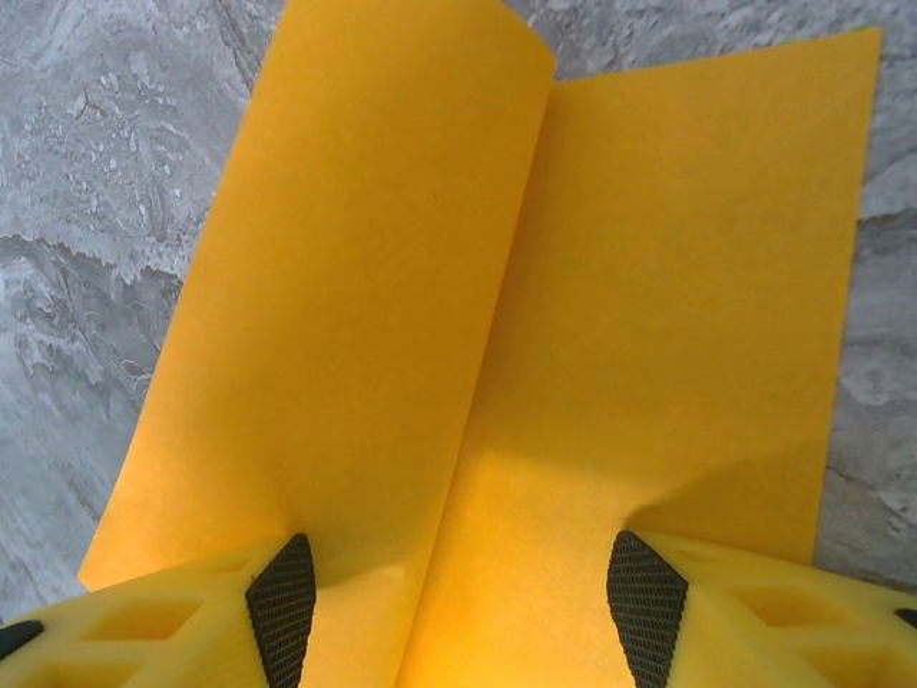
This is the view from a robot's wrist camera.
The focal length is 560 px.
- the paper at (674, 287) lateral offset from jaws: 2.8cm to the right.
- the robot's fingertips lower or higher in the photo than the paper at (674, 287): Lower.
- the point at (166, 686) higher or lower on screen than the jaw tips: Lower.
